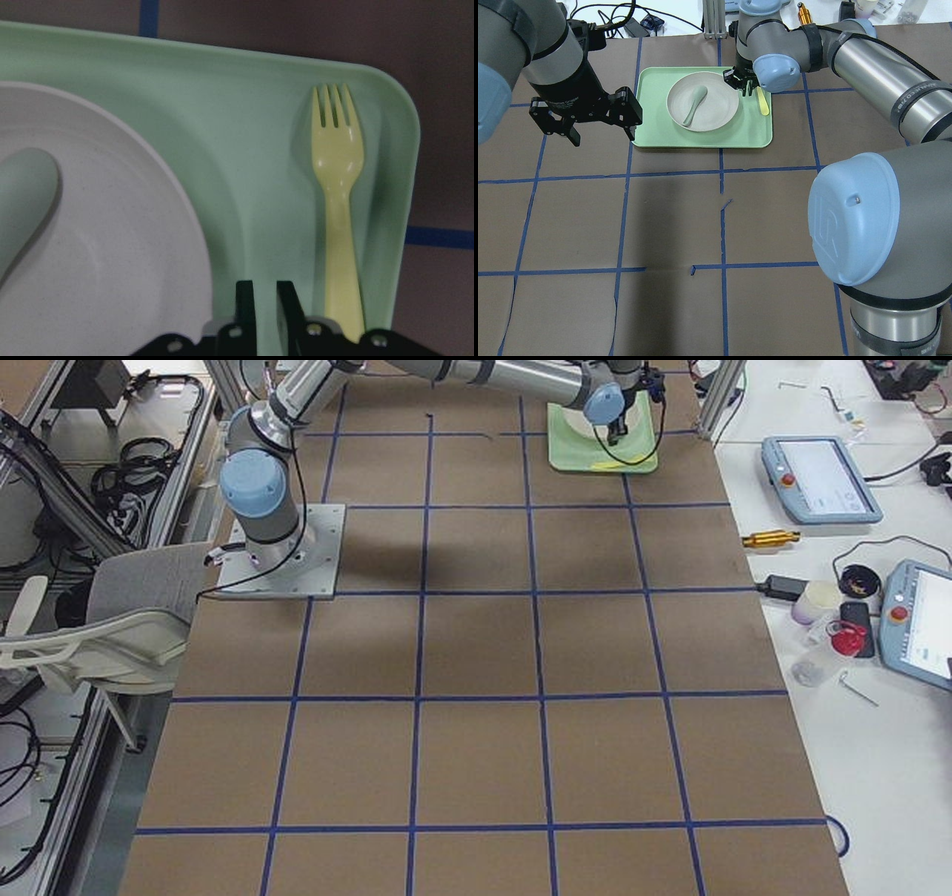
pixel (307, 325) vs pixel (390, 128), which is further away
pixel (390, 128)
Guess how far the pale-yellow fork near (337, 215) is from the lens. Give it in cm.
around 17.9 cm
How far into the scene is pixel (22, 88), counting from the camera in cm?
around 15.9 cm
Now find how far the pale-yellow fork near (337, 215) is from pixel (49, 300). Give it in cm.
around 16.2 cm
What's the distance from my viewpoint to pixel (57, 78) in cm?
around 18.8 cm
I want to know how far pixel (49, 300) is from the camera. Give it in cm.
around 18.7 cm
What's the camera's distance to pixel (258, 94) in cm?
around 18.5 cm
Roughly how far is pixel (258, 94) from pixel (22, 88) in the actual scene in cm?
around 11.4 cm
